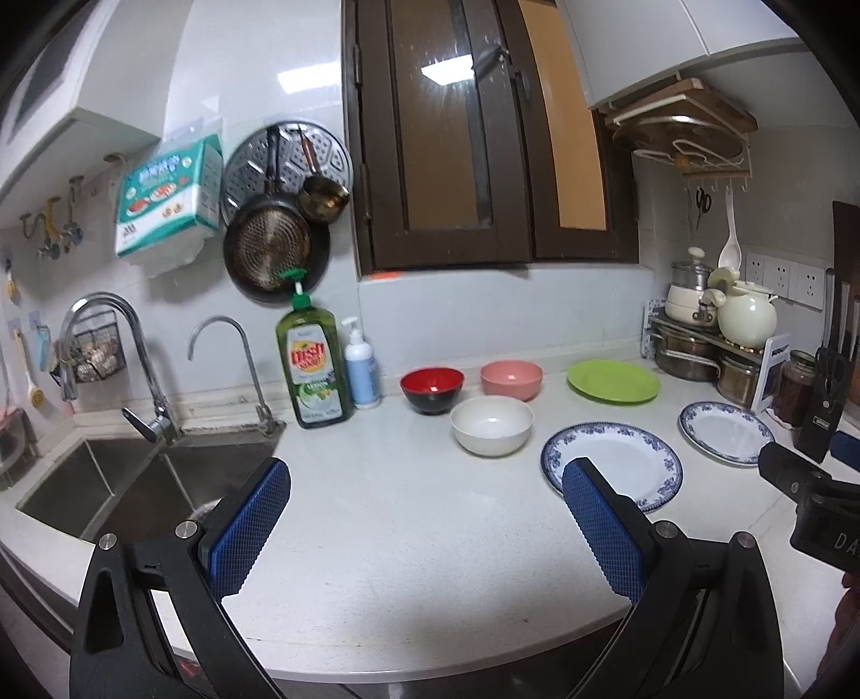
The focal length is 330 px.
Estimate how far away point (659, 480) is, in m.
0.350
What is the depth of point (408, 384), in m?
0.640
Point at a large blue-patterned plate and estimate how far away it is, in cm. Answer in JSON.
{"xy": [643, 469], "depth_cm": 38.6}
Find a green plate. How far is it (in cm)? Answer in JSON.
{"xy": [616, 382], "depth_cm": 65.7}
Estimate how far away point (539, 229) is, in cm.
71.2
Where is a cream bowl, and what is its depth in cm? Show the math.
Position in the image: (491, 426)
Edge pixels: (452, 426), (531, 426)
Size in the image = 531 - 452 = 79 px
True size ≈ 12.6 cm
Depth = focal length × true size / size in the image = 330 × 12.6 / 79 = 52.6 cm
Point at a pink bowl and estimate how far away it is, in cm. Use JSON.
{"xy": [515, 375], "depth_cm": 69.0}
